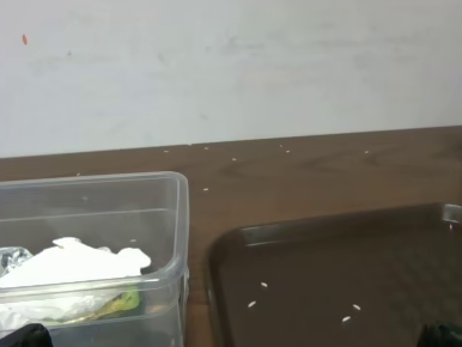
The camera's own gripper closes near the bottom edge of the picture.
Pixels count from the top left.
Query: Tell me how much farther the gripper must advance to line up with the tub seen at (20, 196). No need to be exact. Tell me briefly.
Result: The tub seen at (20, 196) is 216mm ahead.
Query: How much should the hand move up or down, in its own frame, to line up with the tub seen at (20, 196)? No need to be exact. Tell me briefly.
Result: Shift 61mm down.
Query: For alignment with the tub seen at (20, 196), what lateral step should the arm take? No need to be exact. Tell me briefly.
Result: Estimate: 177mm left.
